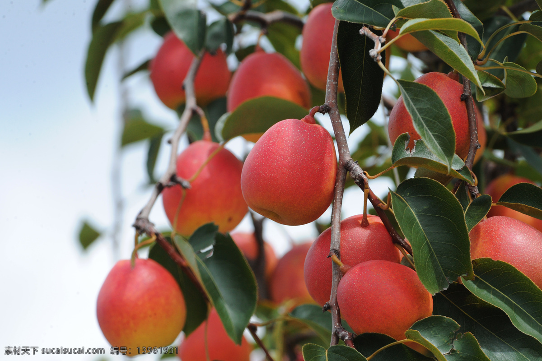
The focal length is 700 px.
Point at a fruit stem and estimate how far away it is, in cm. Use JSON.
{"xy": [365, 206], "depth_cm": 47.8}
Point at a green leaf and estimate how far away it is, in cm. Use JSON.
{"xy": [433, 231], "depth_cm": 44.8}
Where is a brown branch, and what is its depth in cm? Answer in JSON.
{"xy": [339, 179], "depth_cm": 48.4}
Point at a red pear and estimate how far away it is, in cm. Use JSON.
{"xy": [290, 173], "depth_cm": 48.2}
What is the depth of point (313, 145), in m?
0.488
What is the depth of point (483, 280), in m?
0.456
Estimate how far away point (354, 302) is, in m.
0.446
